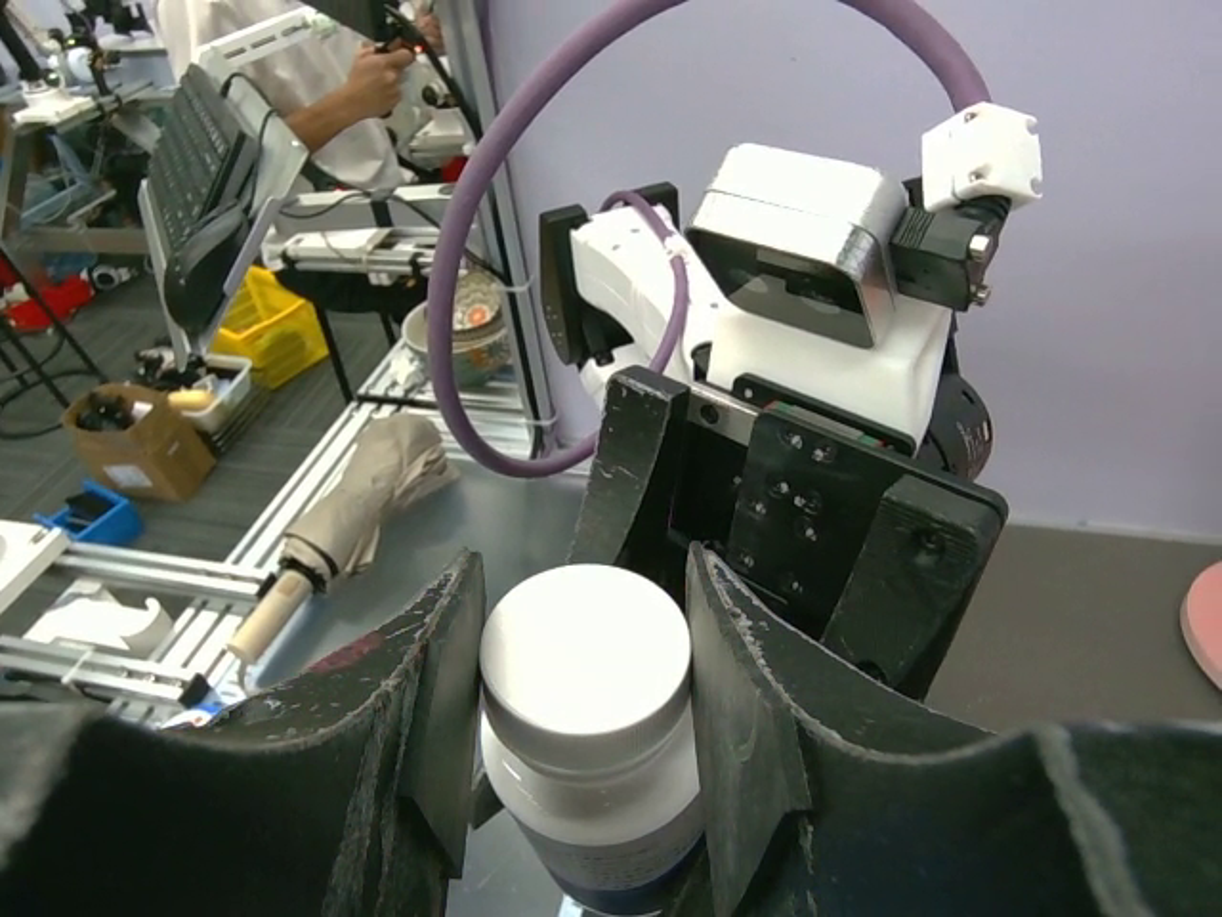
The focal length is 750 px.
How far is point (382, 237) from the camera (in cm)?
130.9
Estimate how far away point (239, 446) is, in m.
2.26
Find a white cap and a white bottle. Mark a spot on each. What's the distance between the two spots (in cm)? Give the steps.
White cap: at (587, 644), depth ≈ 13.3 cm
White bottle: at (587, 736), depth ≈ 12.1 cm
Offset across the image ≈ 1.2 cm
Depth offset = 13.3 - 12.1 = 1.2 cm
Straight-line distance = √(offset across the image² + depth offset²) = √(1.2² + 1.2²) = 1.7 cm
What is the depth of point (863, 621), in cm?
16.3
